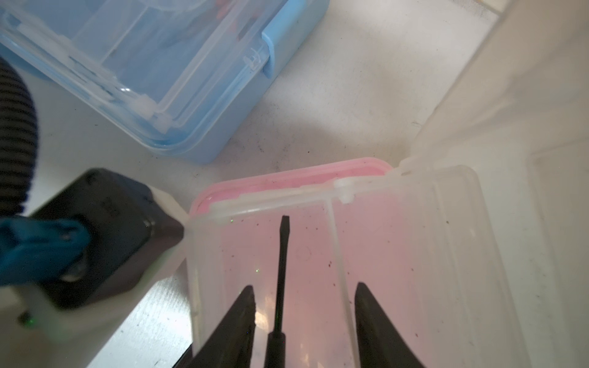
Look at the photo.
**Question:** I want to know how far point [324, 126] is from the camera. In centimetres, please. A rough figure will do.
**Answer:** The depth is 24 cm.

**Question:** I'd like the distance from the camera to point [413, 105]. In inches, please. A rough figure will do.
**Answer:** It's 10 in away.

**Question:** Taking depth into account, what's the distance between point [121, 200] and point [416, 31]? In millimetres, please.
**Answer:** Somewhere around 370 mm.

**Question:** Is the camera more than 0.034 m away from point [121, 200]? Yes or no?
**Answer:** Yes

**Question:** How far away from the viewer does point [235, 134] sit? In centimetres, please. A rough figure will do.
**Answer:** It's about 23 cm away.

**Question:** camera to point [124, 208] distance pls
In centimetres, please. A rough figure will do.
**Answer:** 7 cm or so.

